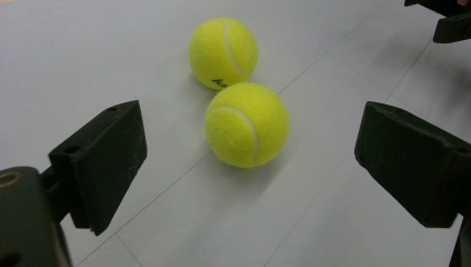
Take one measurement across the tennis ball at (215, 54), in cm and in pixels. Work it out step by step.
True size ≈ 6.2 cm
Edge pixels: (190, 64), (254, 40)
Size in pixels = √((254 − 190)² + (64 − 40)²) = 68 px
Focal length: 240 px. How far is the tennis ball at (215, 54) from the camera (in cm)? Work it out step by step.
Depth = focal length × true size / size in pixels = 240 × 6.2 / 68 = 21.9 cm
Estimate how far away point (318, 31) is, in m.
0.333
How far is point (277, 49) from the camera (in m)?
0.299
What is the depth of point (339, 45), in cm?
32.4
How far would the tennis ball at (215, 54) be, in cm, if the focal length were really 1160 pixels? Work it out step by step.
Depth = focal length × true size / size in pixels = 1160 × 6.2 / 68 = 105.8 cm
